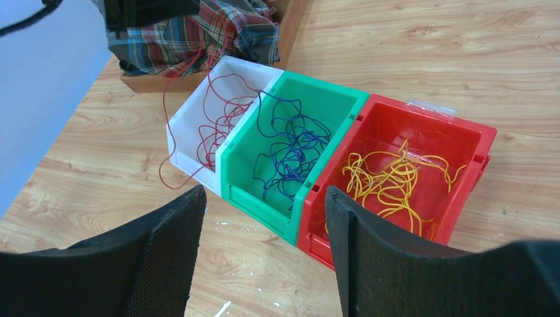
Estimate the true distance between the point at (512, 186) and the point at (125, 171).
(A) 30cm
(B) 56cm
(B) 56cm
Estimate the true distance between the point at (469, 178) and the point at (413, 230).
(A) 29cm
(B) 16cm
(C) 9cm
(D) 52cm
(C) 9cm
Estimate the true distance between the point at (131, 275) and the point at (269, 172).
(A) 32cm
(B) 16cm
(A) 32cm
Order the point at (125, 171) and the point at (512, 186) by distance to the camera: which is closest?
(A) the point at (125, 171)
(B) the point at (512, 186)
(B) the point at (512, 186)
